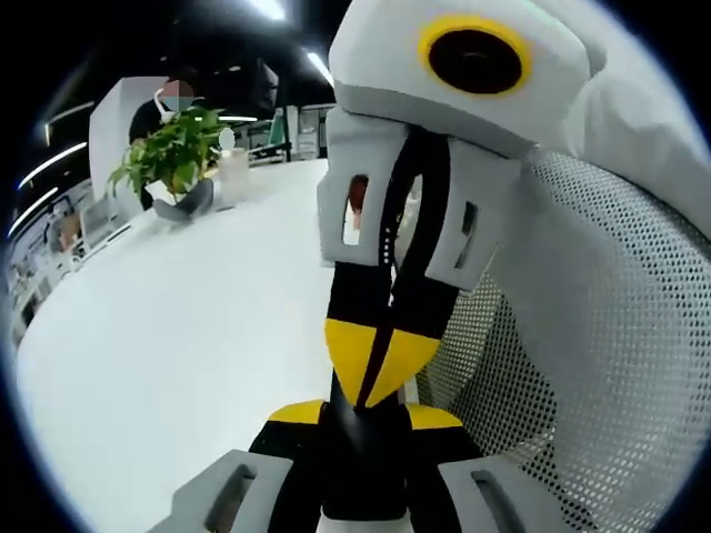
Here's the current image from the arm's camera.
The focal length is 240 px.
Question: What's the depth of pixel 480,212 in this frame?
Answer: 8.5 cm

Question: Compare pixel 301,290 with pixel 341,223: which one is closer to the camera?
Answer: Pixel 341,223

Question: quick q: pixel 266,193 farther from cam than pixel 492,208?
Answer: Yes

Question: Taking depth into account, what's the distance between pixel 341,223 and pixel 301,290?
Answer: 14.4 cm

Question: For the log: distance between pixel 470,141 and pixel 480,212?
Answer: 3.0 cm

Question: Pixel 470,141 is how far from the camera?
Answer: 7.2 cm

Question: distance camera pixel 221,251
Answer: 29.2 cm

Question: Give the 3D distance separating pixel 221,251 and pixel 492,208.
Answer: 33.8 cm

